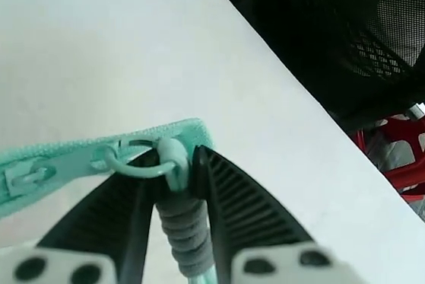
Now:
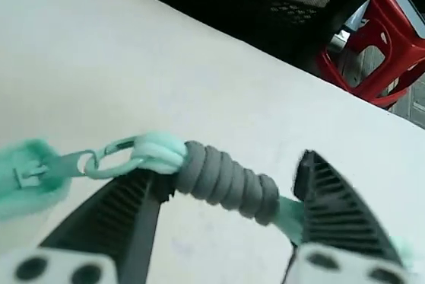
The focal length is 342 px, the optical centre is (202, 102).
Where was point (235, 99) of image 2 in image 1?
[292, 150]
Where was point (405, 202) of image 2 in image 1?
out of view
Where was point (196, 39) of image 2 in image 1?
[276, 82]
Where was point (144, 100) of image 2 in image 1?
[215, 118]
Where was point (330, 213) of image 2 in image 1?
on the gripper
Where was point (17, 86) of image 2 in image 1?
[116, 64]
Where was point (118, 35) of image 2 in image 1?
[212, 51]
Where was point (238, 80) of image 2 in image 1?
[301, 133]
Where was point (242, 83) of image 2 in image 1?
[303, 137]
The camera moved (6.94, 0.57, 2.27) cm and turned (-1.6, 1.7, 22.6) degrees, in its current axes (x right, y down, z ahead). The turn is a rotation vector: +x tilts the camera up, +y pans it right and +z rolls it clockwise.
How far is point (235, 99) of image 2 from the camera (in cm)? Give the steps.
Match in image 1: (292, 150)
Lens distortion: small
Without the rotation = (292, 150) rotated by (1.6, -1.7, -22.6) degrees = (291, 104)
Parallax in x = 291 - 235 = 56 px
Pixels from centre = 291 - 202 = 89 px
Depth = (focal length * move right - pixels from centre * move ahead) / parallax = (342 * 6.94 - 89 * 2.27) / 56 = (2373.48 - 202.03) / 56 = 2171.45 / 56 = 38.8 cm
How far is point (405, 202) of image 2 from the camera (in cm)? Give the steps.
Match in image 1: out of view, so can't triangulate
Depth by eye: about 37.6 cm
